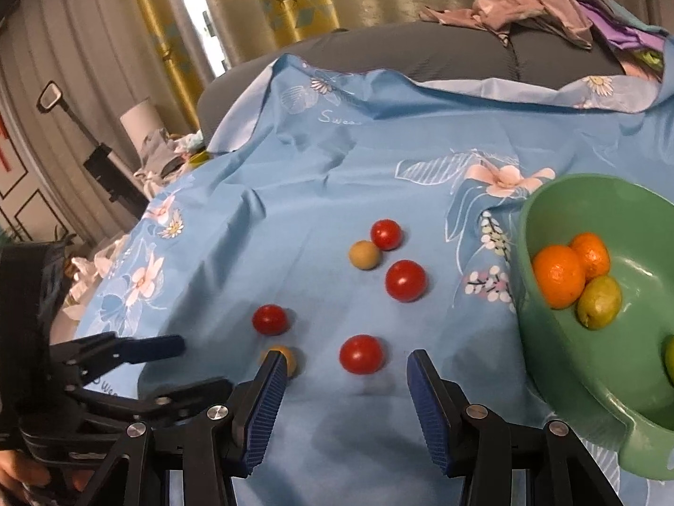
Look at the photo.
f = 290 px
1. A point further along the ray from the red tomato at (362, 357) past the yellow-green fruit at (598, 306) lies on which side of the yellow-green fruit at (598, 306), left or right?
right
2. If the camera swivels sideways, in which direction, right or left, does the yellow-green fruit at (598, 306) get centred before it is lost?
right
